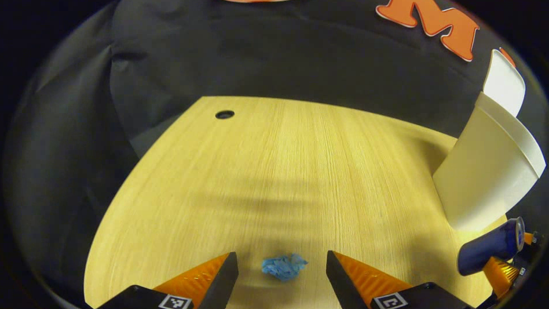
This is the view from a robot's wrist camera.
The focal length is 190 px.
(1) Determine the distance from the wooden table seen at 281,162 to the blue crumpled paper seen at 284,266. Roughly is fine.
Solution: ~206 mm
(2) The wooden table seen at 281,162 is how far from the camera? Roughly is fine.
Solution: About 334 mm from the camera.
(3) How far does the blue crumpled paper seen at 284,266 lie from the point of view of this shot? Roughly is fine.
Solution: Approximately 174 mm.
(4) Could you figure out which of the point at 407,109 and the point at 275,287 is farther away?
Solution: The farther one is the point at 407,109.
